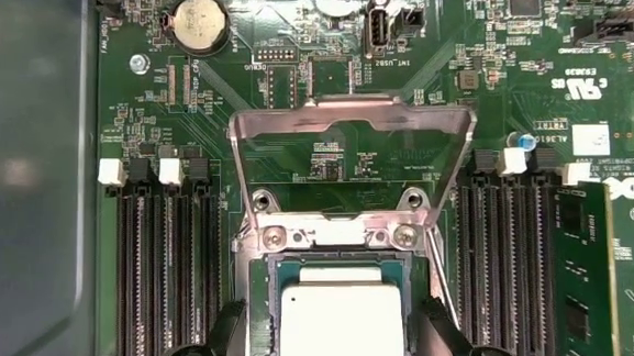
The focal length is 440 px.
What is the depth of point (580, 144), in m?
0.160
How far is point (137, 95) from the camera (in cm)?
16.5
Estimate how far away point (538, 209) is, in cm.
15.4
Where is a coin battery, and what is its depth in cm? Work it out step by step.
Pixel: (198, 25)
Edges: (180, 1), (220, 48)
Apparent size = √((220 - 180)² + (48 - 1)²) = 62 px
Real size ≈ 2.3 cm
Depth = focal length · real size / apparent size = 440 · 2.3 / 62 = 16.3 cm
